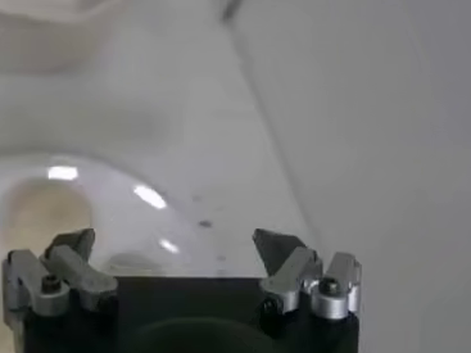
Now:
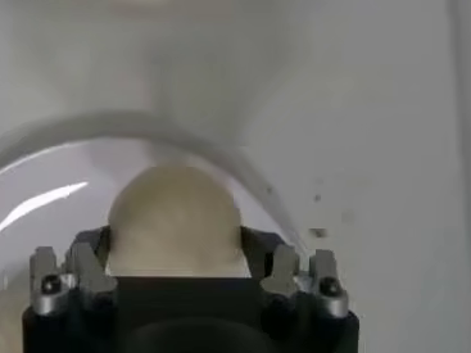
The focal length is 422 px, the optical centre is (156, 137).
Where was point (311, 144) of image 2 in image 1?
[250, 140]
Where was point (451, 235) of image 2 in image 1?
[362, 215]
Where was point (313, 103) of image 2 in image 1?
[249, 109]
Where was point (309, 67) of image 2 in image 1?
[243, 83]
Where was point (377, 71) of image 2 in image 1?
[291, 90]
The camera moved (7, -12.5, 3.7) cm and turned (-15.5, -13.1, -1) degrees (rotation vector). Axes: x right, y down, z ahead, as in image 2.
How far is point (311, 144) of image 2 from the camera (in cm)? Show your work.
In image 1: (250, 140)
Lens distortion: small
Corrected for the turn = (250, 140) rotated by (15.5, 13.1, 1) degrees = (366, 21)
Disparity in y = 21 - 144 = -123 px
Pixels from centre = 21 - 137 = -116 px
Depth = (focal length * move down - pixels from centre * move ahead) / disparity = (422 * (-12.5) - (-116) * 3.7) / (-123) = (-5275 - (-429.2)) / (-123) = -4845.8 / (-123) = 39.4 cm
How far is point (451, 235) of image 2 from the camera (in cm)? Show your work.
In image 1: (362, 215)
Lens distortion: small
Corrected for the turn = (362, 215) rotated by (15.5, 13.1, 1) degrees = (494, 107)
Disparity in y = 107 - 235 = -128 px
Pixels from centre = 107 - 137 = -30 px
Depth = (focal length * move down - pixels from centre * move ahead) / disparity = (422 * (-12.5) - (-30) * 3.7) / (-128) = (-5275 - (-111)) / (-128) = -5164 / (-128) = 40.3 cm
